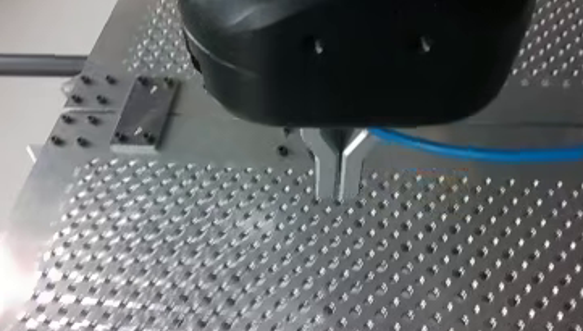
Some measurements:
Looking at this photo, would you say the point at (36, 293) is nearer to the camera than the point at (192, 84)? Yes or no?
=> Yes.
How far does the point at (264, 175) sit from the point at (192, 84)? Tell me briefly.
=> Best guess: 15.4 centimeters.
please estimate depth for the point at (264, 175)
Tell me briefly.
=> Estimated at 46.7 centimeters.
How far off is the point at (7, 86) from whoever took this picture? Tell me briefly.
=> Looks like 174.0 centimeters.
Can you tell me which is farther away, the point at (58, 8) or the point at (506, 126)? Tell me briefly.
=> Looks like the point at (58, 8).
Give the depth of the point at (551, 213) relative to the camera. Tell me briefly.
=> 41.5 centimeters or so.
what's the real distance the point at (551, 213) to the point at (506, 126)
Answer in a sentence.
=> That's roughly 9.7 centimeters.
